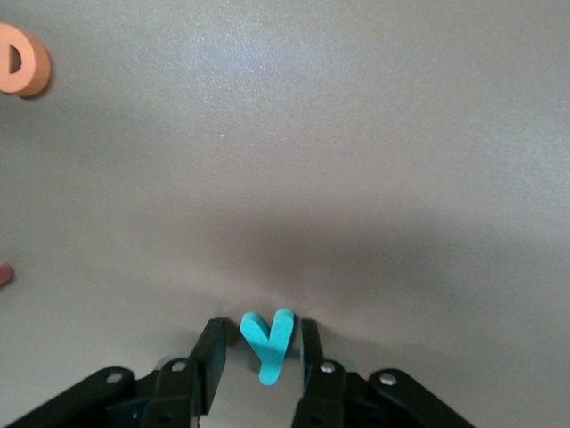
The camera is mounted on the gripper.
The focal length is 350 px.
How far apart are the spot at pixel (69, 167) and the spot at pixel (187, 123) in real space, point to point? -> Around 5.7 centimetres, point to point.
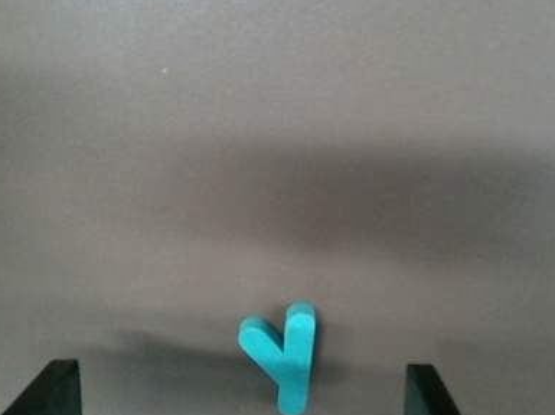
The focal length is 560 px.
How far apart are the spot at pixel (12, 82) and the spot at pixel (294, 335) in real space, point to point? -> Around 11.2 centimetres, point to point.
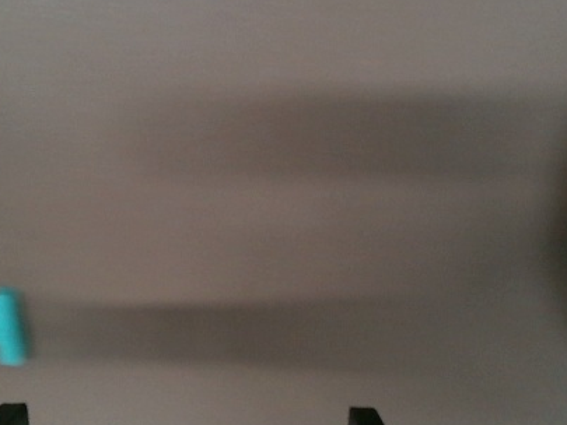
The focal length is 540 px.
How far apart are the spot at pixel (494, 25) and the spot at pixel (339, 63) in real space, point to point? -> Around 5.6 centimetres, point to point.
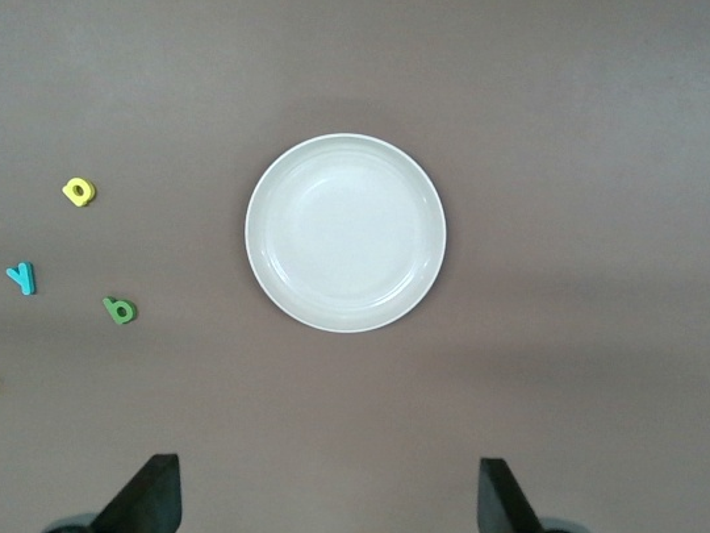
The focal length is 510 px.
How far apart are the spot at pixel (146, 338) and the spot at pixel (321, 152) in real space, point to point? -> Around 28.0 centimetres, point to point.
